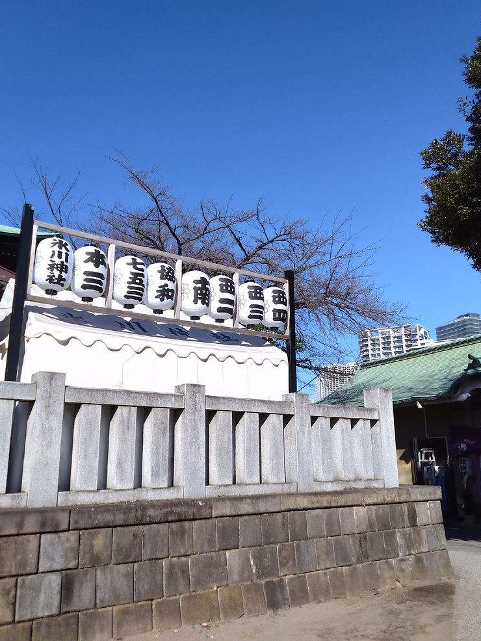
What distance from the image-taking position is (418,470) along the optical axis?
16.0m

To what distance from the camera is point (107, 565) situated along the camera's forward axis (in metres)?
5.16

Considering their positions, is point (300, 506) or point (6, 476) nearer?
point (6, 476)

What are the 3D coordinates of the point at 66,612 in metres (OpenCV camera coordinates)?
(-1.62, 2.71, 4.86)

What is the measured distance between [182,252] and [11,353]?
9582 millimetres

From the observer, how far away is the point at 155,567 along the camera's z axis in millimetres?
5435

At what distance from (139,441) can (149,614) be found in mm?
1737

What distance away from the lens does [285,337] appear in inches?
407

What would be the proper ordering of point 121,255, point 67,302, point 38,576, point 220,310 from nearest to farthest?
point 38,576 → point 67,302 → point 220,310 → point 121,255

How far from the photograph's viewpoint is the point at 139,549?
5.37m

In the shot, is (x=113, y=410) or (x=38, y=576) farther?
(x=113, y=410)

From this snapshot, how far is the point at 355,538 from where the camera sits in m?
7.19

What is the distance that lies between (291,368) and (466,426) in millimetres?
7730

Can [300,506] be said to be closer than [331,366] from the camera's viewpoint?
Yes

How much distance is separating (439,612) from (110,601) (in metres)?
4.19

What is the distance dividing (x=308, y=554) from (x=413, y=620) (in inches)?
55.4

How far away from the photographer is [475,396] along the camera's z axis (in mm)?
13926

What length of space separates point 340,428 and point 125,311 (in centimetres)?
394

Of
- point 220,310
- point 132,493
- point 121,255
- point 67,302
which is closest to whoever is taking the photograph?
point 132,493

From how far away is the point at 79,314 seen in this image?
28.8ft

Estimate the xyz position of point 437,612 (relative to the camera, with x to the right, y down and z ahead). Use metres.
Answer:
(2.50, 3.70, 6.65)

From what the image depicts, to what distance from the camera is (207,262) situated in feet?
31.6

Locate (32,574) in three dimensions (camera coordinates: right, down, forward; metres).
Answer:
(-1.89, 2.30, 4.73)
